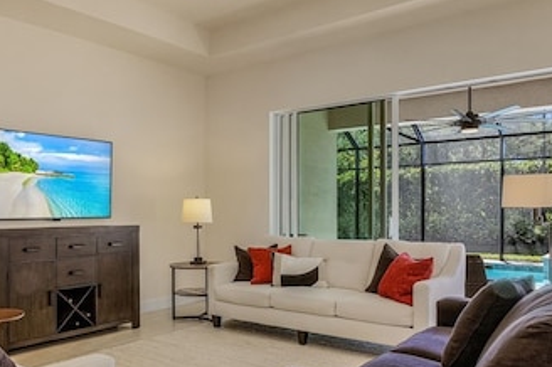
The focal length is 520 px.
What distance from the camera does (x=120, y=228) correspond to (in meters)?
5.09

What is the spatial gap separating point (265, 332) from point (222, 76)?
3345mm

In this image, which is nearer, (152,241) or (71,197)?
(71,197)

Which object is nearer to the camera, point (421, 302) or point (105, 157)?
point (421, 302)

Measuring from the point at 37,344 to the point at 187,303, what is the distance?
218 centimetres

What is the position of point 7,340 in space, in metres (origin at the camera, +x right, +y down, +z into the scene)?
(-2.21, 1.30, 4.02)

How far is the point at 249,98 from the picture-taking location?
256 inches

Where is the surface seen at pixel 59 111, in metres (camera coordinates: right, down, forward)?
(-2.15, -0.71, 5.01)

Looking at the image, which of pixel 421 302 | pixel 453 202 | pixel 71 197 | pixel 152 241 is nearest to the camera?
pixel 421 302

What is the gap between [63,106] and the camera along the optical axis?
199 inches

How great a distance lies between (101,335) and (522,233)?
17.4 ft

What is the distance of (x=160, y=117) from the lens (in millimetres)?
6154

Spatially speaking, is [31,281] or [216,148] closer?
[31,281]

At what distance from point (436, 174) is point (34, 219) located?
16.9 ft

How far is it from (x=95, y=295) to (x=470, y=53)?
163 inches

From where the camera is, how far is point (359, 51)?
5700mm

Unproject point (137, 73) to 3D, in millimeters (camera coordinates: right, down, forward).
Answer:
(-1596, -1251, 5872)

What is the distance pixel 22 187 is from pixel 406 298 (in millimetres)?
3479

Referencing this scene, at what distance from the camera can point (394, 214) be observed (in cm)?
558

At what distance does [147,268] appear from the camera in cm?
589

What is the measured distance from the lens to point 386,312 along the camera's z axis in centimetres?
425

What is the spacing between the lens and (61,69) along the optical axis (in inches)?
199

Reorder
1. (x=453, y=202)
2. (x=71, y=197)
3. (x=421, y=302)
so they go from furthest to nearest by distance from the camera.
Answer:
(x=453, y=202)
(x=71, y=197)
(x=421, y=302)
